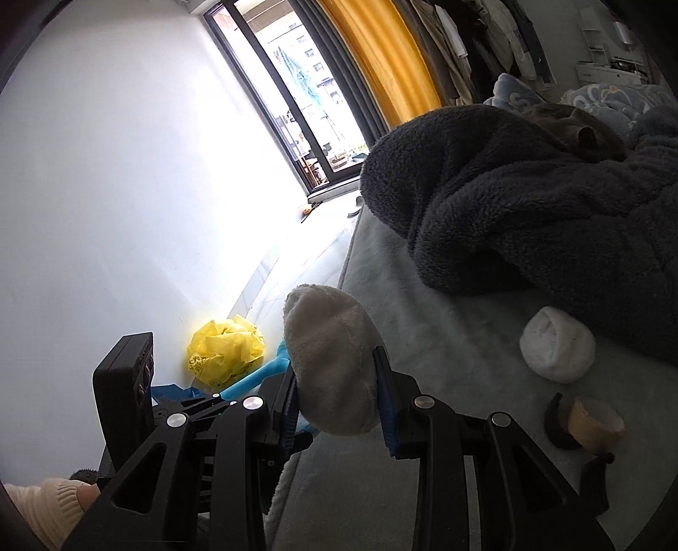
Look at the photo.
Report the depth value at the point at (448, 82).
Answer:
The camera is 42.2 inches from the point at (448, 82).
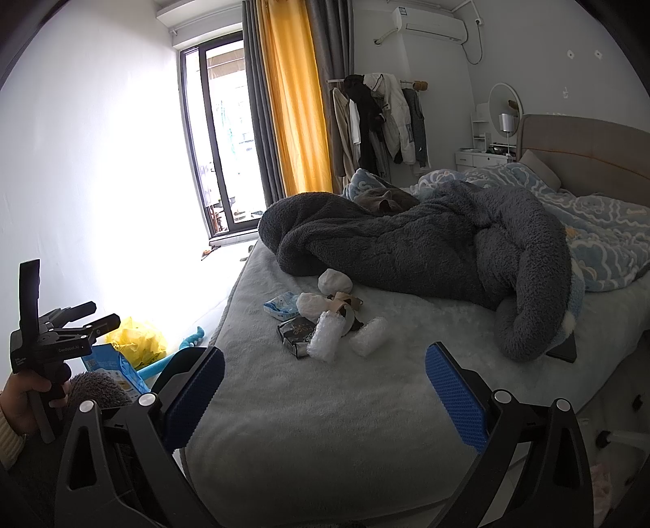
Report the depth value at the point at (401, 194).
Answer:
The camera is 29.2 inches from the point at (401, 194).
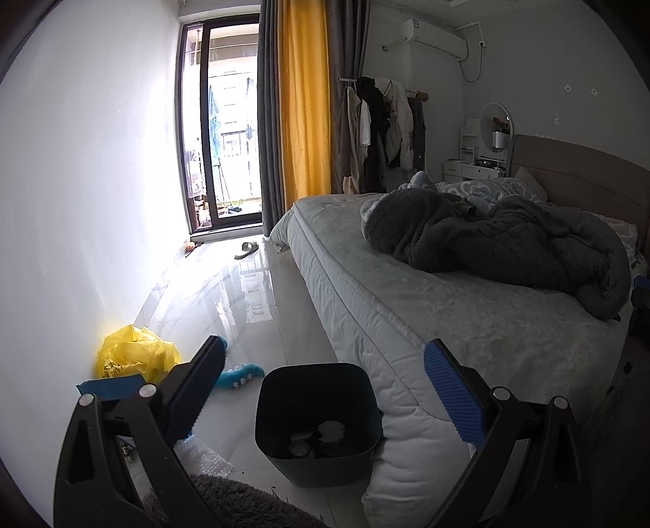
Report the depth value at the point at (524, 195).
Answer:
The camera is 50.4 inches from the point at (524, 195).
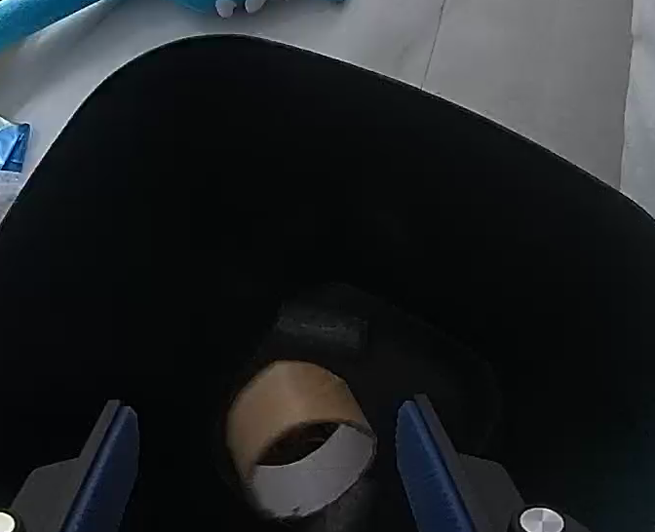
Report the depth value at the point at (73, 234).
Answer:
The camera is 8.2 inches from the point at (73, 234).
